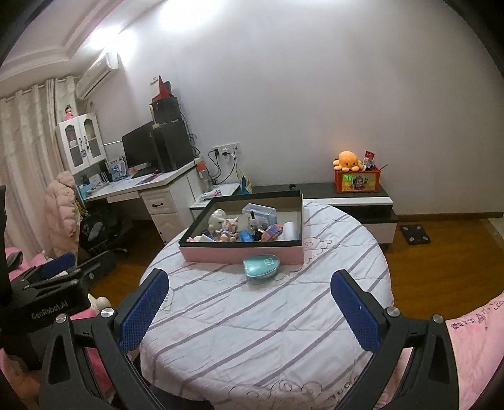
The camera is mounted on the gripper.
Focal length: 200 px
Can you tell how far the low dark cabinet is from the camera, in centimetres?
116.0

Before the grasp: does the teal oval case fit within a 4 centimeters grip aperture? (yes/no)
No

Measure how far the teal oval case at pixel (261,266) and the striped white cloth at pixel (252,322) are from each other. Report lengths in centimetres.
11.0

